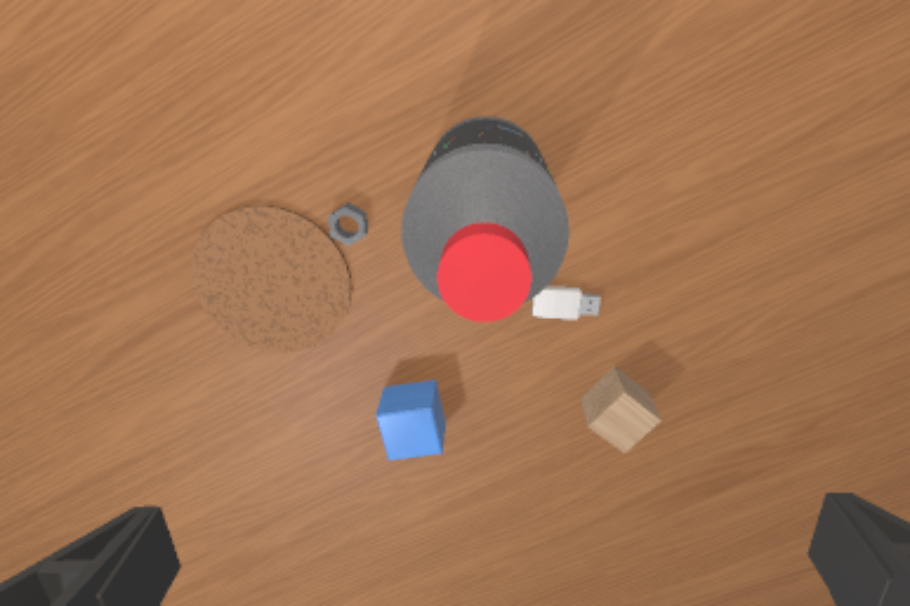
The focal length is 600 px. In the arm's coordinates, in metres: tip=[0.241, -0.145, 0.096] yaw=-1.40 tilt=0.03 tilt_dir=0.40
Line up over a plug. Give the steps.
Plug: pixel (564, 303)
Going straight down, the gripper lands at: (491, 294)
Offset right in the image ≈ 0.042 m
Offset up in the image ≈ -0.067 m
Image right, in the arm's axes = (cos(yaw), sin(yaw)) = (cos(-1.40), sin(-1.40)) = (0.170, -0.985)
Image up, in the arm's axes = (-sin(yaw), cos(yaw)) = (0.985, 0.170)
Move = offset right × image right + offset up × image up = 0.042 × (0.170, -0.985) + (-0.067) × (0.985, 0.170) = (-0.059, -0.053) m
New position = tip + move = (0.241, -0.145) + (-0.059, -0.053) = (0.182, -0.198) m
Length of the move = √((-0.059)² + (-0.053)²) = 0.079 m
Lined up before the move (within 0.02 m)? 0.079 ≥ 0.02, so no
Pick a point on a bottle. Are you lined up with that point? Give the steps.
Bottle: pixel (484, 199)
Going straight down, the gripper lands at: (491, 294)
Offset right in the image ≈ -0.003 m
Offset up in the image ≈ 0.025 m
Image right, in the arm's axes = (cos(yaw), sin(yaw)) = (cos(-1.40), sin(-1.40)) = (0.170, -0.985)
Image up, in the arm's axes = (-sin(yaw), cos(yaw)) = (0.985, 0.170)
Move = offset right × image right + offset up × image up = -0.003 × (0.170, -0.985) + 0.025 × (0.985, 0.170) = (0.024, 0.007) m
New position = tip + move = (0.241, -0.145) + (0.024, 0.007) = (0.265, -0.138) m
Length of the move = √(0.024² + 0.007²) = 0.025 m
Lined up (within 0.02 m)? 0.025 ≥ 0.02, so no
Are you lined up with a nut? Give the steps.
Nut: pixel (345, 234)
Going straight down, the gripper lands at: (491, 294)
Offset right in the image ≈ -0.082 m
Offset up in the image ≈ -0.023 m, ignoring height (the point only appears above the landing spot because of the viewpoint)
Image right, in the arm's axes = (cos(yaw), sin(yaw)) = (cos(-1.40), sin(-1.40)) = (0.170, -0.985)
Image up, in the arm's axes = (-sin(yaw), cos(yaw)) = (0.985, 0.170)
Move = offset right × image right + offset up × image up = -0.082 × (0.170, -0.985) + (-0.023) × (0.985, 0.170) = (-0.037, 0.077) m
New position = tip + move = (0.241, -0.145) + (-0.037, 0.077) = (0.204, -0.068) m
Length of the move = √((-0.037)² + 0.077²) = 0.085 m
Lined up (within 0.02 m)? 0.085 ≥ 0.02, so no
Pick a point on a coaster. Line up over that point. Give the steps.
Coaster: pixel (272, 279)
Going straight down, the gripper lands at: (491, 294)
Offset right in the image ≈ -0.129 m
Offset up in the image ≈ -0.051 m, ignoring height (the point only appears above the landing spot because of the viewpoint)
Image right, in the arm's axes = (cos(yaw), sin(yaw)) = (cos(-1.40), sin(-1.40)) = (0.170, -0.985)
Image up, in the arm's axes = (-sin(yaw), cos(yaw)) = (0.985, 0.170)
Move = offset right × image right + offset up × image up = -0.129 × (0.170, -0.985) + (-0.051) × (0.985, 0.170) = (-0.072, 0.118) m
New position = tip + move = (0.241, -0.145) + (-0.072, 0.118) = (0.169, -0.027) m
Length of the move = √((-0.072)² + 0.118²) = 0.138 m
Lined up before the move (within 0.02 m)? 0.138 ≥ 0.02, so no
